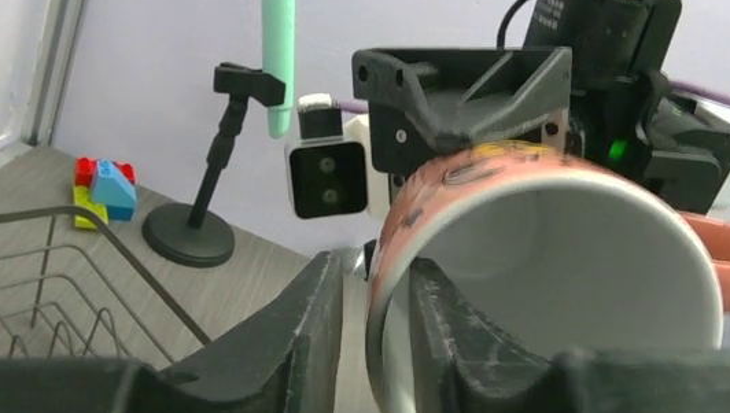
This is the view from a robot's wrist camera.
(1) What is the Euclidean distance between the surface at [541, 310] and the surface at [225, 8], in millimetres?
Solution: Looks like 639mm.
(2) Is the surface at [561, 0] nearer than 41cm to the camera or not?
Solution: Yes.
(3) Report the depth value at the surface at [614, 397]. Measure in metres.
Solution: Close to 0.033m.
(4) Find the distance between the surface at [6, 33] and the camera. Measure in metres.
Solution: Estimated at 0.642m.
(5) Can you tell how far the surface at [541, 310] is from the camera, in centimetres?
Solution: Estimated at 18.2cm.
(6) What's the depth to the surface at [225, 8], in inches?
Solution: I'd say 28.2in.
